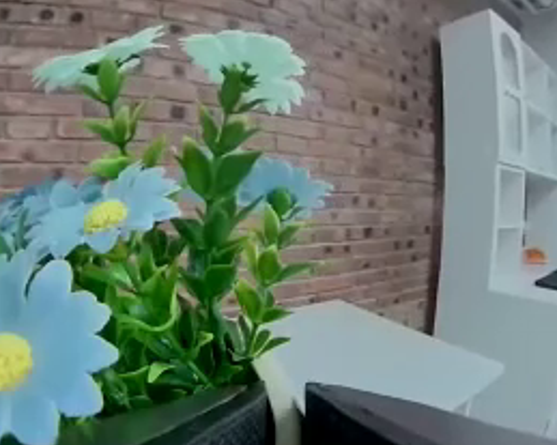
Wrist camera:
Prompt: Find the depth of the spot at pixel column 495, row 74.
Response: I'd say 107.5 centimetres.

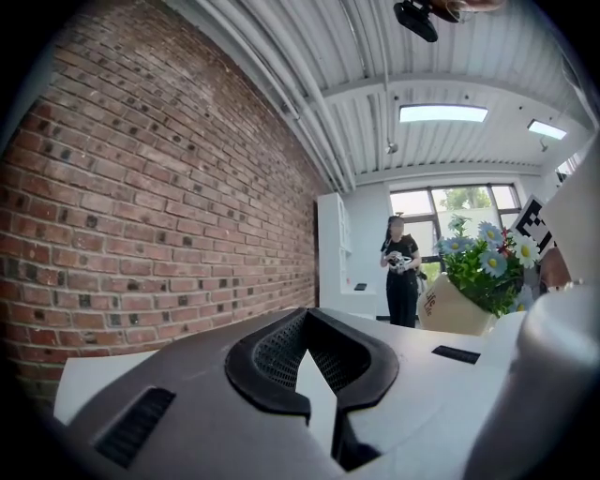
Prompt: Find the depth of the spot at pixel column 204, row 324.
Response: I'd say 48.6 centimetres.

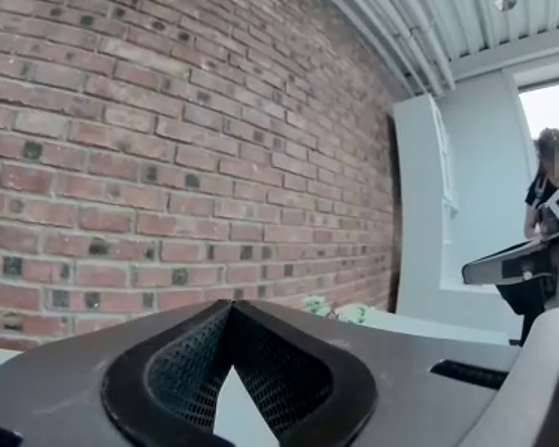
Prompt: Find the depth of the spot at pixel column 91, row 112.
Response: I'd say 33.0 centimetres.

